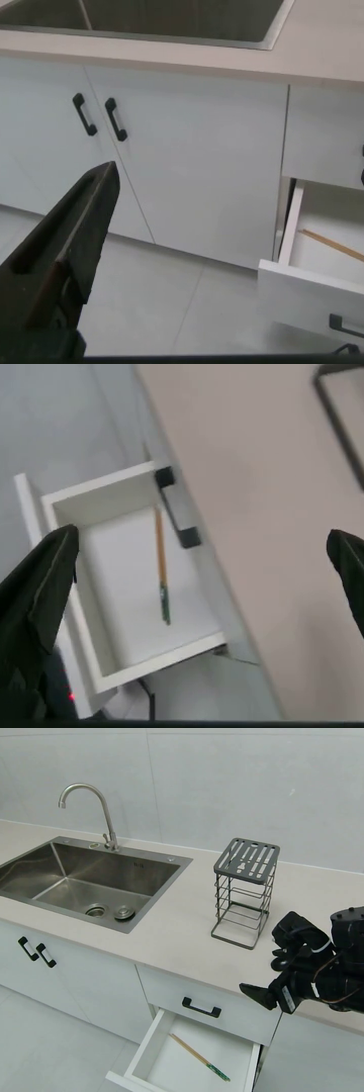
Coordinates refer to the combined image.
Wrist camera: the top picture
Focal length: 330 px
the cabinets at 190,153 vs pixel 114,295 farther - pixel 114,295
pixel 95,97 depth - 27.2 inches
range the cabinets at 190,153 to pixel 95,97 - 8.7 inches
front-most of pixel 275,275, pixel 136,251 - pixel 275,275
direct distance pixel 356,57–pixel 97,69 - 17.7 inches
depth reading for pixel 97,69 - 24.9 inches
